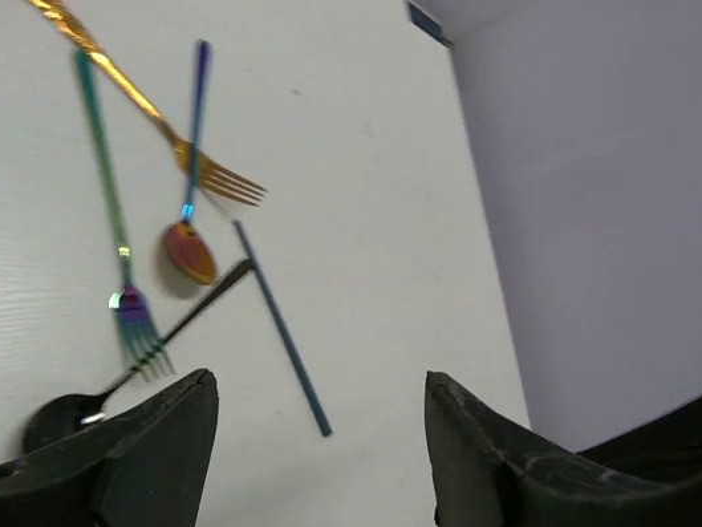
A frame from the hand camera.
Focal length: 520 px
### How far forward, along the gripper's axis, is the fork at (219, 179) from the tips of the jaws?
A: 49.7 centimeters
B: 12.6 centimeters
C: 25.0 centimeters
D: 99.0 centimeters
C

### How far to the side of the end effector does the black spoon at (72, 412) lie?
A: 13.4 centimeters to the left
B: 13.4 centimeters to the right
A

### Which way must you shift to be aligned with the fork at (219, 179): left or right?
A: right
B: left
B

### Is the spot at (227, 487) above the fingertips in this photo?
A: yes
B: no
B

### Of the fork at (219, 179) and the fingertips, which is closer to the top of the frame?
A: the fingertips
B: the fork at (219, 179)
B

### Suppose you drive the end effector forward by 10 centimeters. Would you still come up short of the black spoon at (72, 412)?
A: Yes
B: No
B

